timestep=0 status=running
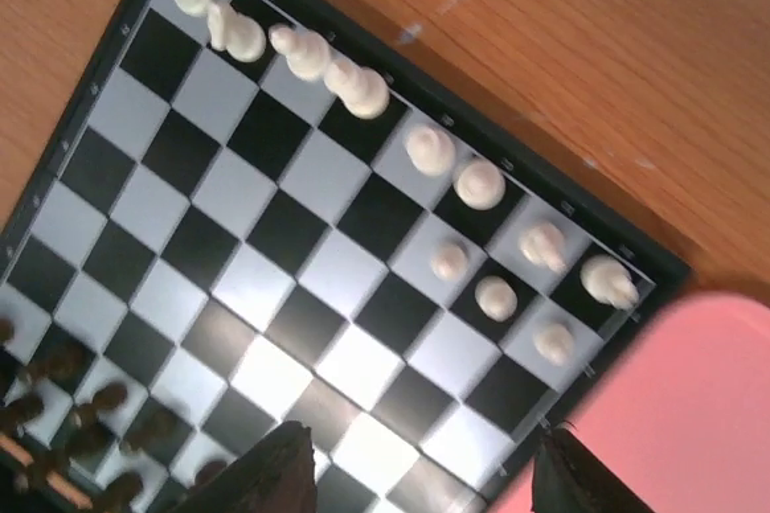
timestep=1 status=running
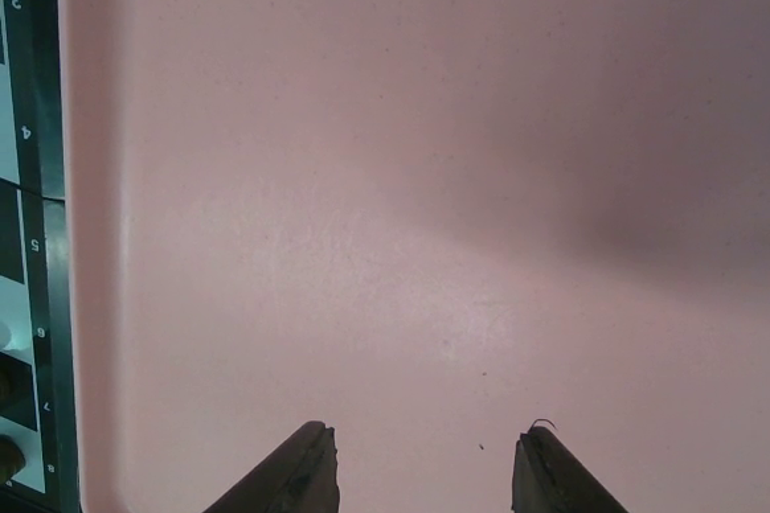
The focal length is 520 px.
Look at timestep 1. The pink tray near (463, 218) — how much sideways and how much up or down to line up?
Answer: right: 0.8 cm, up: 2.8 cm
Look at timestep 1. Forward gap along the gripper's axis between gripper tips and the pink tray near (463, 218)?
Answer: 5.0 cm
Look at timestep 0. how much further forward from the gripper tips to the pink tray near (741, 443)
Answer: 11.3 cm
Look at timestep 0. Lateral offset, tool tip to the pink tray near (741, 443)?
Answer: right: 14.6 cm
